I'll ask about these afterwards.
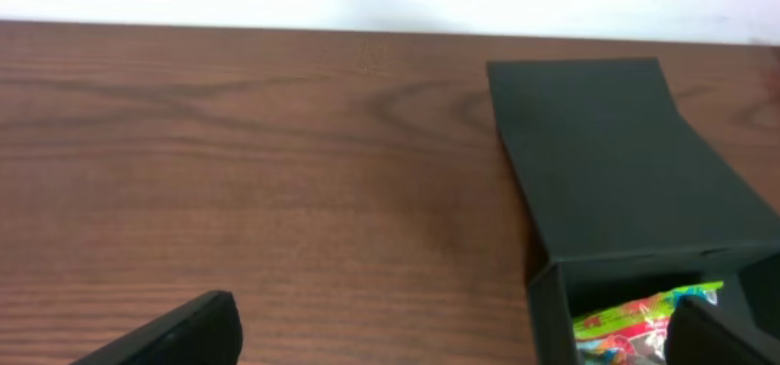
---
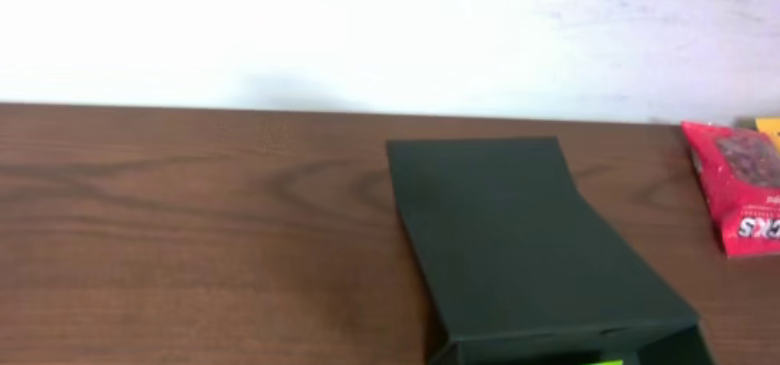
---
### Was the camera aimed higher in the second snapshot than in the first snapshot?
Yes.

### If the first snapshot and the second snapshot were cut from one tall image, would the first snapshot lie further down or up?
Down.

